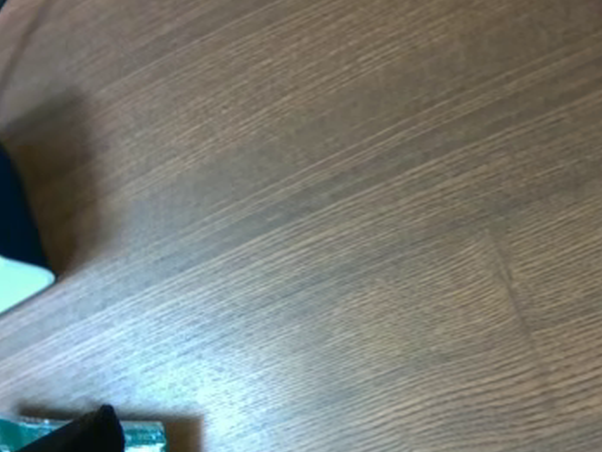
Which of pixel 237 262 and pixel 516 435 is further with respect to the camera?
pixel 237 262

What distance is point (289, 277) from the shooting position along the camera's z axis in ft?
1.035

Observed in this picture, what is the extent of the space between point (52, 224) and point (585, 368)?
13.02 inches

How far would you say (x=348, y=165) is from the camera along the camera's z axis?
309 mm

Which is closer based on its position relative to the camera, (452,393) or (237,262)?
(452,393)

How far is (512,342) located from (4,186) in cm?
31.1

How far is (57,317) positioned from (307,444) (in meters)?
0.182

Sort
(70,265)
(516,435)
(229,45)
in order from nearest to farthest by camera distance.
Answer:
1. (516,435)
2. (229,45)
3. (70,265)

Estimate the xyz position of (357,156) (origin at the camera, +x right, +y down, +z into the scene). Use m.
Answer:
(0.032, -0.038, 0.307)

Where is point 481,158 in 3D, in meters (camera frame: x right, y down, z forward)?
(0.093, -0.035, 0.279)

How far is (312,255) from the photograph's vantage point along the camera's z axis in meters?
0.312

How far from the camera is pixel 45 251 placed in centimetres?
38.8

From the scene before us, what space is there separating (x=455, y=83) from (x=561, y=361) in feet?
0.496

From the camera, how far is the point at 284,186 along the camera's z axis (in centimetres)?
32.4

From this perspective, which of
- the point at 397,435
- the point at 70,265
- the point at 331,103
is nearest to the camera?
the point at 397,435

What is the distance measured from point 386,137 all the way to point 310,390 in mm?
142

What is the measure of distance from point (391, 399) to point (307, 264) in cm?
8.5

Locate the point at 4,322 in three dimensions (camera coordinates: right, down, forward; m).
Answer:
(-0.189, 0.063, 0.395)

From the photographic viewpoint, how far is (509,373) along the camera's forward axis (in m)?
0.261

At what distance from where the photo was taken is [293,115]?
327 mm

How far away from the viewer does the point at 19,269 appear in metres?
0.350

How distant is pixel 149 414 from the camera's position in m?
0.343

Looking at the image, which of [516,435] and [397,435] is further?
[397,435]
